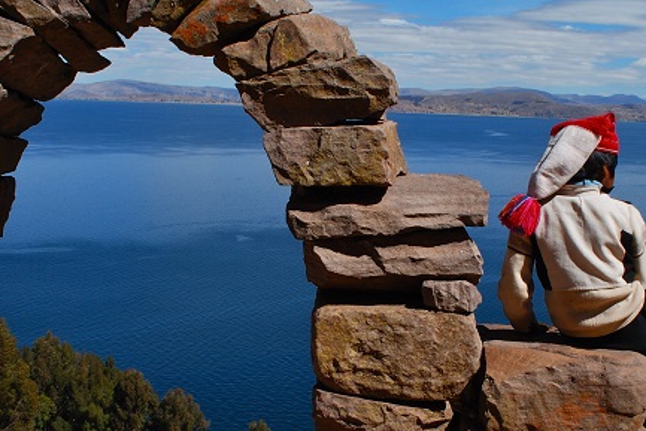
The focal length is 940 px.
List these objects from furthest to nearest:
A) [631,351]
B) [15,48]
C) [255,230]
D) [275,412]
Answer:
1. [255,230]
2. [275,412]
3. [15,48]
4. [631,351]

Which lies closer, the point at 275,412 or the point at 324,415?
the point at 324,415

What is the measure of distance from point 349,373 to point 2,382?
1870 cm

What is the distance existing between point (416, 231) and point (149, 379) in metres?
36.2

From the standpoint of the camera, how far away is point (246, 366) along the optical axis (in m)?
40.9

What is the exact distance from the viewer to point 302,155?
454 cm

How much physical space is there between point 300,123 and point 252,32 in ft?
1.76

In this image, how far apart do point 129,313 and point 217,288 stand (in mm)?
5100

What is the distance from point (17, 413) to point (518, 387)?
771 inches

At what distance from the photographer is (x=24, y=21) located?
5.13 m

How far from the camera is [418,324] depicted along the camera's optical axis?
4.35 m

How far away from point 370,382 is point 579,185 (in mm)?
1362

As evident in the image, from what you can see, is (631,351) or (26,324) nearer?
(631,351)

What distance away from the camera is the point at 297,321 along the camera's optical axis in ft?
149

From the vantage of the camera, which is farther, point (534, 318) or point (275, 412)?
point (275, 412)

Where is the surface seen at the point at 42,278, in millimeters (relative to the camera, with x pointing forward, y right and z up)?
(51026, -15023, -3391)

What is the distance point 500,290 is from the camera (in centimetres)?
468

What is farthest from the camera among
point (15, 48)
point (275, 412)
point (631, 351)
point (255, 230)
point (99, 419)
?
point (255, 230)

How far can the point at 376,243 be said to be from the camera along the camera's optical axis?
14.6ft

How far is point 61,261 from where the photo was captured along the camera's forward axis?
53.9 m

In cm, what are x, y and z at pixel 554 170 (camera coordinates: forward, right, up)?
(436, 108, 21)

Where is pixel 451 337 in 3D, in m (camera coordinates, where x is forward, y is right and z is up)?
(4.32, 0.60, -0.57)

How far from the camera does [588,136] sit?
438 cm
